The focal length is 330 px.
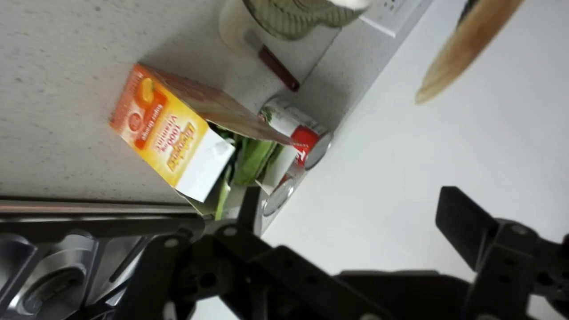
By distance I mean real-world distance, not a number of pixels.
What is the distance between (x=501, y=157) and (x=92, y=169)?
54.9cm

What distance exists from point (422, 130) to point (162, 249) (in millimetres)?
515

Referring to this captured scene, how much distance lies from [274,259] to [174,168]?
20.8cm

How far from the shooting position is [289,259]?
92 mm

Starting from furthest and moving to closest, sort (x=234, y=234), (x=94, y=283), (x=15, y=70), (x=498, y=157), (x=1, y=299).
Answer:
(x=498, y=157) → (x=94, y=283) → (x=1, y=299) → (x=15, y=70) → (x=234, y=234)

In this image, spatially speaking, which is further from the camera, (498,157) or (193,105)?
(498,157)

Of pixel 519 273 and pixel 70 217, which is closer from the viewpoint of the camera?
pixel 519 273

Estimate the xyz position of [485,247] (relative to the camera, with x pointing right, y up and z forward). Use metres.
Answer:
(0.075, -0.032, 0.123)

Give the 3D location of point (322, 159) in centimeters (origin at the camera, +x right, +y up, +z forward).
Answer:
(6.4, 0.3, 58.7)

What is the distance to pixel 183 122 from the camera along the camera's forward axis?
10.72 inches

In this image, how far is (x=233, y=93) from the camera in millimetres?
435

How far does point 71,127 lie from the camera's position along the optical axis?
0.936ft

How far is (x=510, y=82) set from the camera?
499 millimetres

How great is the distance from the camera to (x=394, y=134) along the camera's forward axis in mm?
553

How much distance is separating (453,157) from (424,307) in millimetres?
496

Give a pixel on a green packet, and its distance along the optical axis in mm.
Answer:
(254, 162), 344 mm

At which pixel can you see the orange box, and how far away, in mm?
(177, 129), 275 mm

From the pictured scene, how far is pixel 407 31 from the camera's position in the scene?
1.810 ft

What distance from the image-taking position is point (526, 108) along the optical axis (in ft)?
1.606
